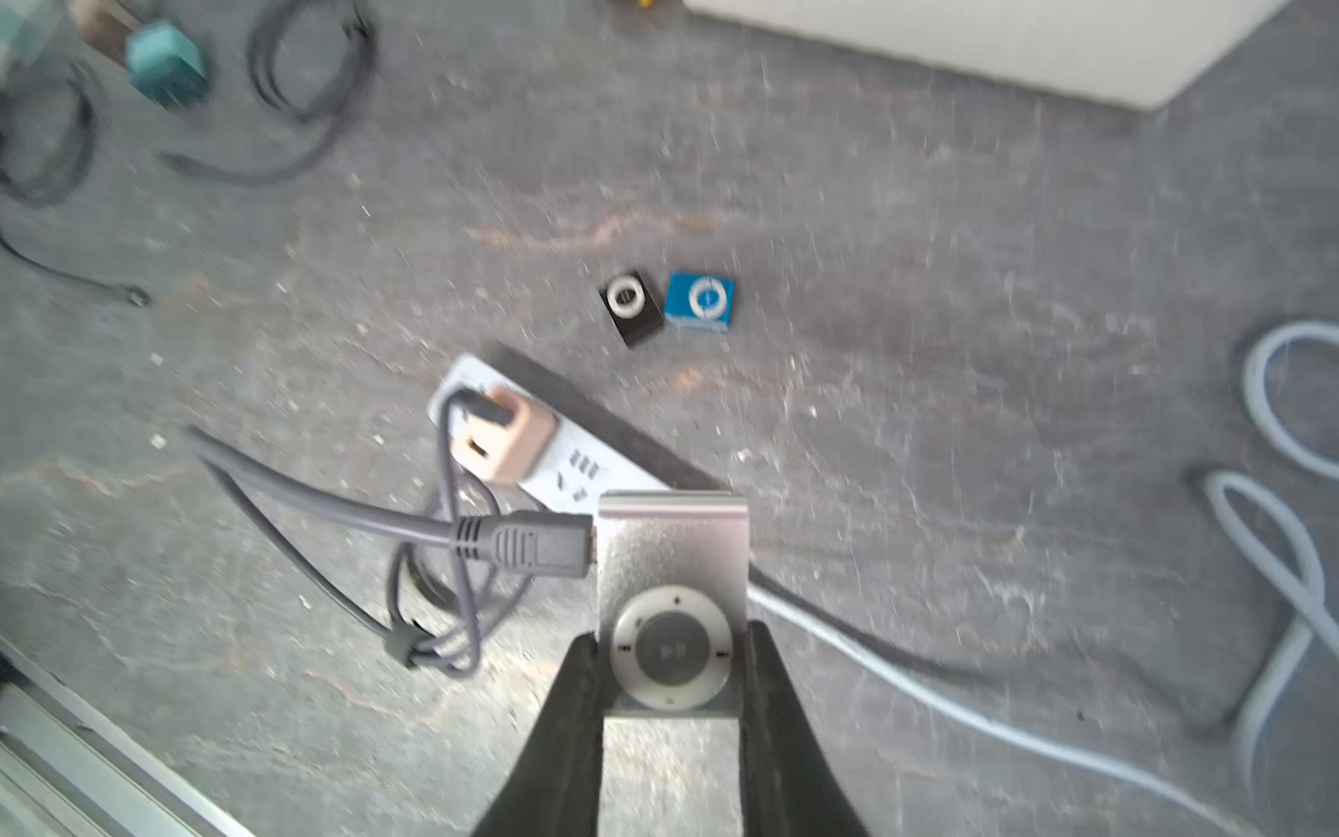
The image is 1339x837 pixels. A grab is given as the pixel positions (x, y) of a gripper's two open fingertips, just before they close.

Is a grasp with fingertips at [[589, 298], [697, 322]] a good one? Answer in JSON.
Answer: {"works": false, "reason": "finger_hits_object"}

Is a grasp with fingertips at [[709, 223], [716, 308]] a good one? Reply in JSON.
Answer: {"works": false, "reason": "finger_hits_object"}

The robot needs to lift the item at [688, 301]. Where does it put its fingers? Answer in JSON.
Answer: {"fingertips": [[600, 321], [740, 293]]}

